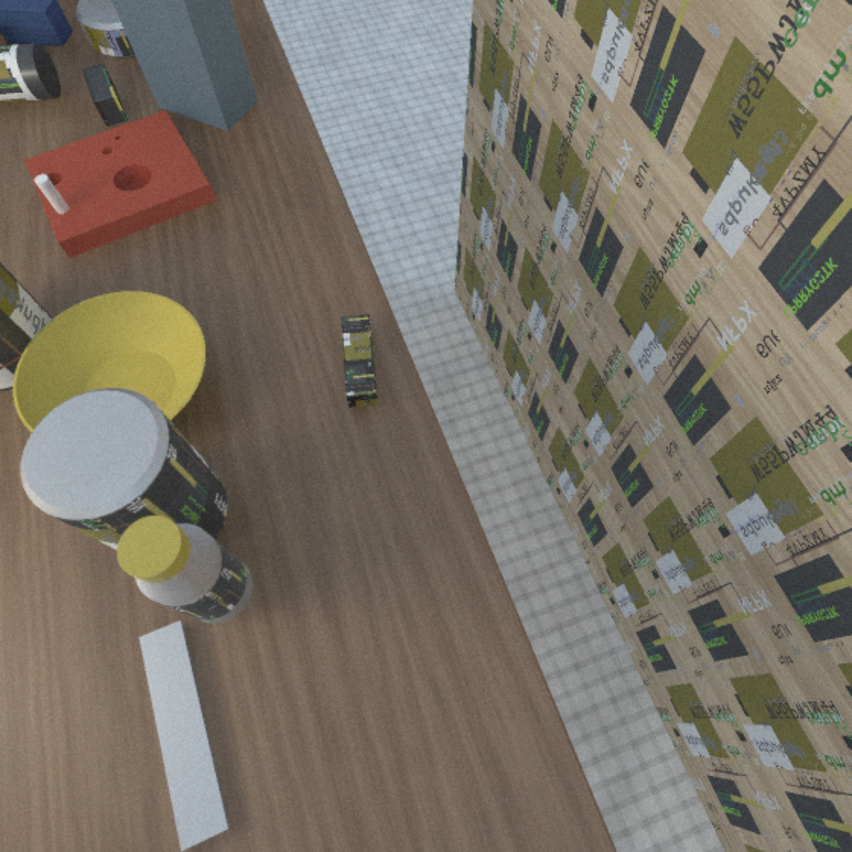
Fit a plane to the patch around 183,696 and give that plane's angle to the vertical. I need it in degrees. 90 degrees
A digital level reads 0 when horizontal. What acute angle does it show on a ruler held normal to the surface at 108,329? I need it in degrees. 48 degrees
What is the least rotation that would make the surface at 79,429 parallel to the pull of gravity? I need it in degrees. 90 degrees
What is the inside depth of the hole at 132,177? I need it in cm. 1.7 centimeters
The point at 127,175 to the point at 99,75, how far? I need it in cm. 12.6 centimeters
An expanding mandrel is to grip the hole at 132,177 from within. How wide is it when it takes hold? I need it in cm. 3.3 centimeters
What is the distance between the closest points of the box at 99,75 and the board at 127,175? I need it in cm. 3.1 centimeters
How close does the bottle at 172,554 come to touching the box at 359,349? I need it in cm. 13.0 centimeters
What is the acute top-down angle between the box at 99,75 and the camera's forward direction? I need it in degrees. 25 degrees
